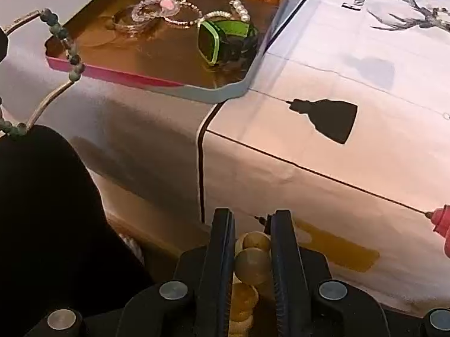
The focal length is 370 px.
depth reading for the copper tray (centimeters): 39.2
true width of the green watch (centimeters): 6.4
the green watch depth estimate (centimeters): 36.5
